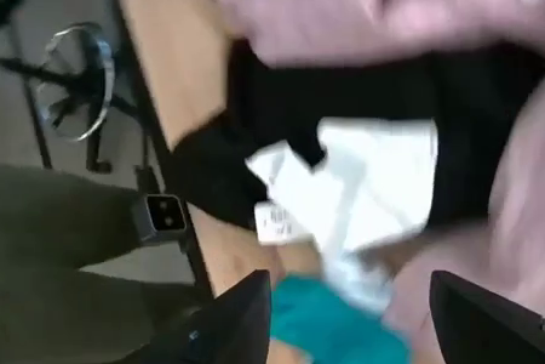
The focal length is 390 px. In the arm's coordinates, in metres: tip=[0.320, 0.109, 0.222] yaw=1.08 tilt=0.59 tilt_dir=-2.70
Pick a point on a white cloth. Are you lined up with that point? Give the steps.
White cloth: pixel (350, 182)
Spot straight below the gripper: (471, 238)
Error right in the image ~ -0.072 m
Error up in the image ~ 0.040 m
Image right, in the arm's axes = (cos(yaw), sin(yaw)) = (cos(1.08), sin(1.08)) = (0.471, 0.882)
Image up, in the arm's axes = (-sin(yaw), cos(yaw)) = (-0.882, 0.471)
Move = error right * image right + error up * image up = -0.072 * (0.471, 0.882) + 0.040 * (-0.882, 0.471) = (-0.069, -0.045) m
Target = tip + move = (0.320, 0.109) + (-0.069, -0.045) = (0.251, 0.064) m
Distance to move = sqrt((-0.069)**2 + (-0.045)**2) = 0.082 m
Lined up (within 0.02 m)? 0.082 >= 0.02, so no
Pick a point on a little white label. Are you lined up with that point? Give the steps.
Little white label: pixel (275, 221)
Spot straight below the gripper: (471, 238)
Error right in the image ~ -0.149 m
Error up in the image ~ 0.011 m
Image right, in the arm's axes = (cos(yaw), sin(yaw)) = (cos(1.08), sin(1.08)) = (0.471, 0.882)
Image up, in the arm's axes = (-sin(yaw), cos(yaw)) = (-0.882, 0.471)
Move = error right * image right + error up * image up = -0.149 * (0.471, 0.882) + 0.011 * (-0.882, 0.471) = (-0.080, -0.126) m
Target = tip + move = (0.320, 0.109) + (-0.080, -0.126) = (0.240, -0.017) m
Distance to move = sqrt((-0.080)**2 + (-0.126)**2) = 0.149 m
Lined up (within 0.02 m)? 0.149 >= 0.02, so no
